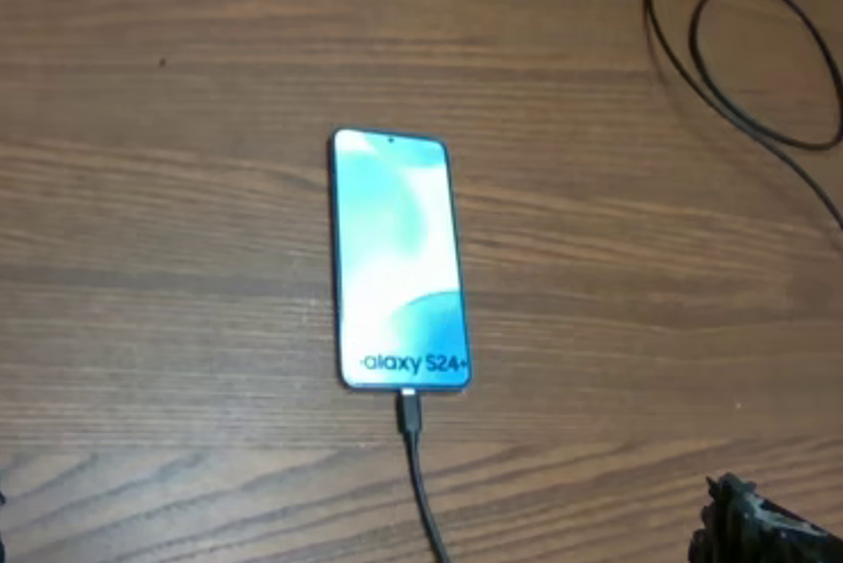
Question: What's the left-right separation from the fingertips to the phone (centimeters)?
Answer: 2.3cm right

